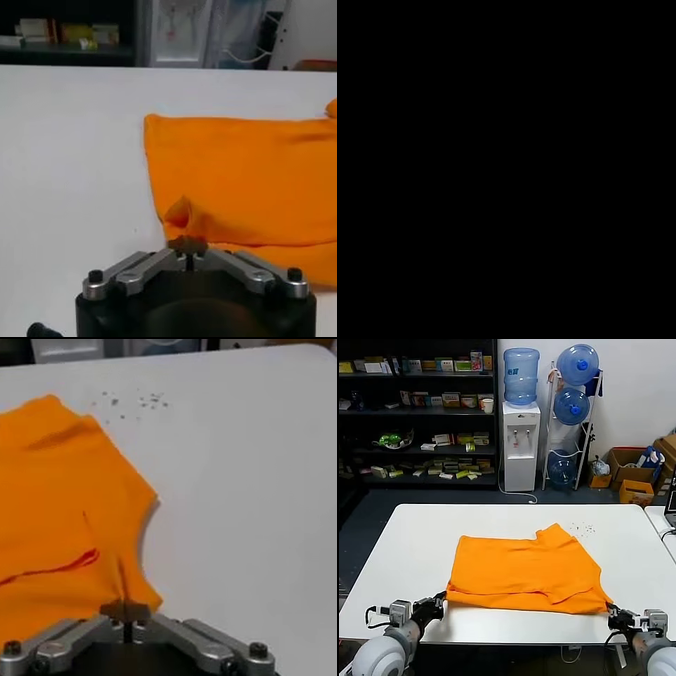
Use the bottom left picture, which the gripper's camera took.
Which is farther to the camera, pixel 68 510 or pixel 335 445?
pixel 335 445

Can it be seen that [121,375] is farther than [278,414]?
Yes

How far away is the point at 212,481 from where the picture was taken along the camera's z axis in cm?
40.1

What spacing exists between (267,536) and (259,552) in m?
0.021

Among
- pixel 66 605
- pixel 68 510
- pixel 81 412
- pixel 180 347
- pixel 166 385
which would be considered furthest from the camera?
pixel 180 347

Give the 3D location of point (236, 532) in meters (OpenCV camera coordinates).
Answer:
(0.059, 0.023, 0.349)

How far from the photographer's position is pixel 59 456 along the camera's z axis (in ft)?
1.373

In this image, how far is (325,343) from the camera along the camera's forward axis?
6.430 ft

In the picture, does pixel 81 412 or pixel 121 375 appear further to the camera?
pixel 121 375

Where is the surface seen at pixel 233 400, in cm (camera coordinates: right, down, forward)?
(8.3, -14.1, 52.5)

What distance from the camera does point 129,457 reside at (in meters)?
0.427

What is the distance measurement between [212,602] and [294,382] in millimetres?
391

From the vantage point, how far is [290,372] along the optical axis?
1.931 ft

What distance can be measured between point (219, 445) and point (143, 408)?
0.125m

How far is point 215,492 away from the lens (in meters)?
0.387

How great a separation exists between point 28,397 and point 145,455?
22.6 centimetres

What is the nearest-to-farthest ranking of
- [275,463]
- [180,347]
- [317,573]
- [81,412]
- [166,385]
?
[317,573] < [275,463] < [81,412] < [166,385] < [180,347]

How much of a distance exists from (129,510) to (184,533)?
0.055 meters

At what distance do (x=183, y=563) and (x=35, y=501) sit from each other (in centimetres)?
16.0

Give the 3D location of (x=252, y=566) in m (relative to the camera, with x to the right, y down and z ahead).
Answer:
(0.067, 0.049, 0.321)

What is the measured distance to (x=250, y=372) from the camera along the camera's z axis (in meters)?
0.590

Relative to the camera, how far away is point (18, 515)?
34.8 centimetres

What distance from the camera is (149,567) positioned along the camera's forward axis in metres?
0.313
